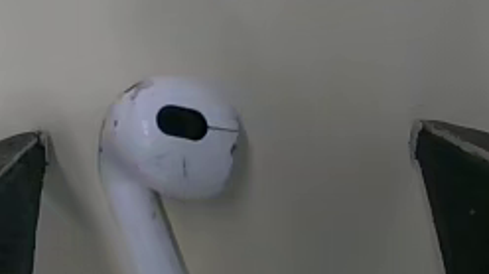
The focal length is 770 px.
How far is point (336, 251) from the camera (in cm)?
10.9
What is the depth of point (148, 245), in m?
0.105
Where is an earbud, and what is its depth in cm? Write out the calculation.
Location: (172, 133)
Edges: (131, 257), (190, 79)
Apparent span = √((190 − 131)² + (257 − 79)²) = 188 px
Real span ≈ 2.6 cm
Depth = focal length × real span ÷ apparent span = 770 × 2.6 ÷ 188 = 10.6 cm
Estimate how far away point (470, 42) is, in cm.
10.5
